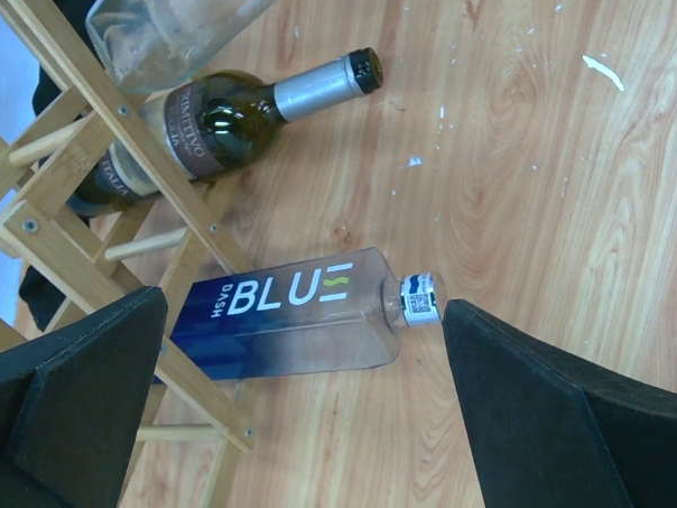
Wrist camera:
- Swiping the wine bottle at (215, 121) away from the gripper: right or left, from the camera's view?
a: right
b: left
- b
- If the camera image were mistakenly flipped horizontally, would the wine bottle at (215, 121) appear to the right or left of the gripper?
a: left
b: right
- b
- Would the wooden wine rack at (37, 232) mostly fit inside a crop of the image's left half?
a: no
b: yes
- b
